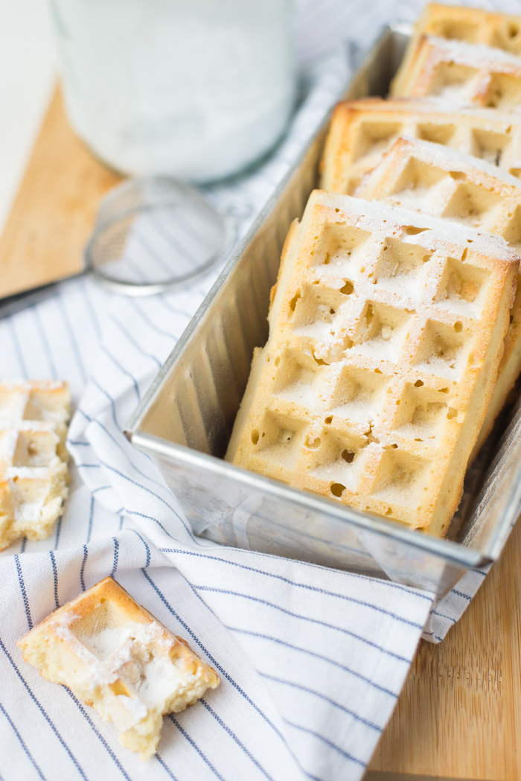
The estimated distance from the sieve metal rim @ x=129, y=211 to the bitten waffle piece @ x=120, y=662 is 9.7 inches.
To grasp the fine mesh sieve, the gripper must open about 2.9 inches.
To fit around the sieve metal rim, the fingers should spread 2.9 inches.
